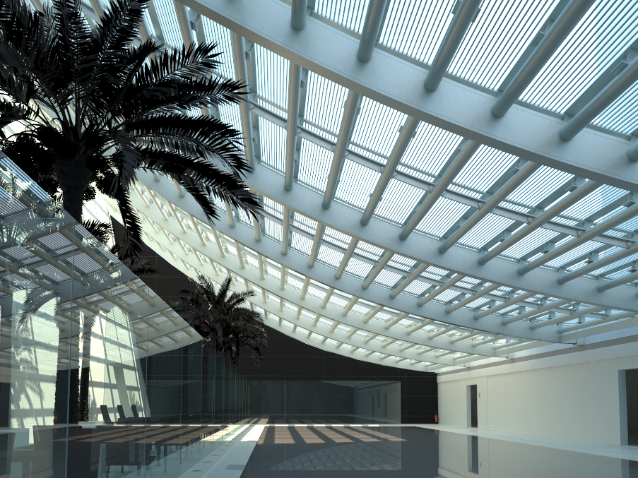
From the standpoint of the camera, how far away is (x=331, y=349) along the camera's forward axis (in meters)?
37.8

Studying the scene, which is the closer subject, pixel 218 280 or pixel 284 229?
pixel 284 229

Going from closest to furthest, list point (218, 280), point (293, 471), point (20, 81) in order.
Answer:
1. point (20, 81)
2. point (293, 471)
3. point (218, 280)

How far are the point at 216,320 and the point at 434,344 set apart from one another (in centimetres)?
946

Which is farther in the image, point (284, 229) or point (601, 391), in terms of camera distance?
point (601, 391)

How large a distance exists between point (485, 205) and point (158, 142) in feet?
18.7

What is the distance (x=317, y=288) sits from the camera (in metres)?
23.4

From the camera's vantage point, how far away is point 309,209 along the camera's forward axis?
570 inches

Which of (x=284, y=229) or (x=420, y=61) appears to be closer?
(x=420, y=61)

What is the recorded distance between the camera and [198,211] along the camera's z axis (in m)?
20.6

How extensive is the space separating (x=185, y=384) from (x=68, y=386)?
6.13 m

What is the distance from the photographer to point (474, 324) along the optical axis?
66.4 feet

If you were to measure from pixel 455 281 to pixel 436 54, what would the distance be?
362 inches

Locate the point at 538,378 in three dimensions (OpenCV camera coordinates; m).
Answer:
(8.62, 5.42, 23.73)

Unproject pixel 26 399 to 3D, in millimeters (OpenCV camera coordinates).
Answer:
(-1869, 1010, 3798)

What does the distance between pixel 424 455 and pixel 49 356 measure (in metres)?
12.1

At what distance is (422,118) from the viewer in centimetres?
871

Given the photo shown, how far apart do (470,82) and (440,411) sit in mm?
31693

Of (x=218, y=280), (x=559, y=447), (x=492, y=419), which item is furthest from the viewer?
(x=218, y=280)

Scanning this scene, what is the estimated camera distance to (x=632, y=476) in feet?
33.3

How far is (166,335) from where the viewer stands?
8825mm

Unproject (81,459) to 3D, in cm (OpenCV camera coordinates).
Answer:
(-195, 179, 480)

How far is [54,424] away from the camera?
4.26m
